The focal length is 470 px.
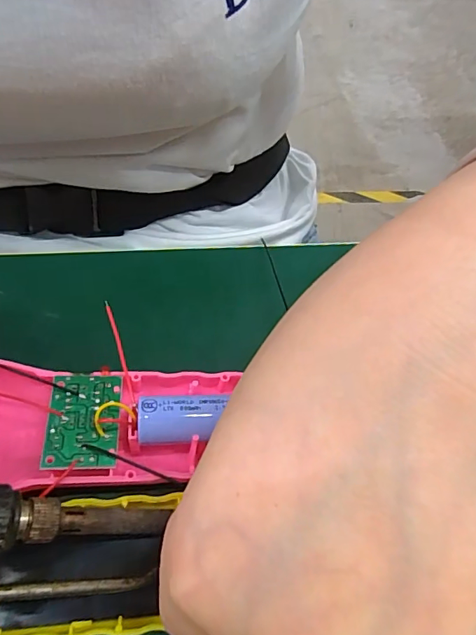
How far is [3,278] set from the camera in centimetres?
23.6

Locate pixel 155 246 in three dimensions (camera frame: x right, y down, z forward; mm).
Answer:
(-47, -41, 268)

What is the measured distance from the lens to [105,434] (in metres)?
0.169

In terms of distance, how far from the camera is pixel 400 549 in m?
0.079

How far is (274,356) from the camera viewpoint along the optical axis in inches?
3.87

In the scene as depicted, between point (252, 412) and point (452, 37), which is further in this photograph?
point (452, 37)

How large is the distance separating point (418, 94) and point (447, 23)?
1.767ft

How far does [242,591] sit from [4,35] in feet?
0.545

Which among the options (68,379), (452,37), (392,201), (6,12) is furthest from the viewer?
(452,37)

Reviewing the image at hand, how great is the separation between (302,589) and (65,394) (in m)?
0.123

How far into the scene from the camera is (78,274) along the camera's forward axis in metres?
0.244

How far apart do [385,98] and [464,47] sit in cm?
52.5

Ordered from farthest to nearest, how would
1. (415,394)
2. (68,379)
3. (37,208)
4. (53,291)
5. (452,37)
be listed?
(452,37) > (37,208) > (53,291) > (68,379) > (415,394)

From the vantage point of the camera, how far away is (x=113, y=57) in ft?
0.501

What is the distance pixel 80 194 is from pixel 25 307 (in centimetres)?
7.5

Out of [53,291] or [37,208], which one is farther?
[37,208]

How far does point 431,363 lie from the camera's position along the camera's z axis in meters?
0.080

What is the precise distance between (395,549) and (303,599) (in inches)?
0.70

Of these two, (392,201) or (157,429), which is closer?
(157,429)

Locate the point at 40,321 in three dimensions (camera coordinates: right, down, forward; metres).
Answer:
(-0.094, 0.002, 0.223)

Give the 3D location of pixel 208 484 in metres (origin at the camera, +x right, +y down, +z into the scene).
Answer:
(-0.006, 0.033, 0.093)

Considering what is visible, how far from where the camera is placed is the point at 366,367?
0.275 feet

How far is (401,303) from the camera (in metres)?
0.085
